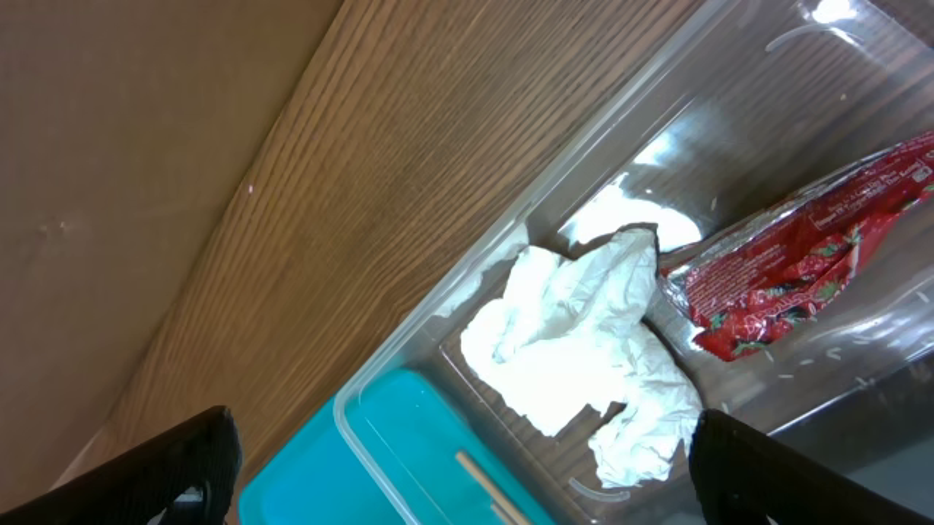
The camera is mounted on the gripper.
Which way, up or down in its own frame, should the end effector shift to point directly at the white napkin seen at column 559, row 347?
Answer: In the gripper's frame, the vertical direction toward the white napkin seen at column 559, row 347 is down.
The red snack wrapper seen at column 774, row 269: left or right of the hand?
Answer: In this image, the red snack wrapper seen at column 774, row 269 sits on the gripper's right.
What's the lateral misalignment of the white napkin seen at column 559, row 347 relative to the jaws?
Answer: The left/right displacement of the white napkin seen at column 559, row 347 relative to the tool tip is 2.1 inches right.
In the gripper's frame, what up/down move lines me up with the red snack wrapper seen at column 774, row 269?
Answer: The gripper's vertical error to the red snack wrapper seen at column 774, row 269, expressed in its own frame, is 0.8 inches down.
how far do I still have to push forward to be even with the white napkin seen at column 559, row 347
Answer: Along the tool axis, the white napkin seen at column 559, row 347 sits beyond the tool tip by 5.7 inches.
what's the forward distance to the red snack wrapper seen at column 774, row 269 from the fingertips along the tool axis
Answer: The forward offset of the red snack wrapper seen at column 774, row 269 from the gripper's fingertips along the tool axis is 4.7 inches.
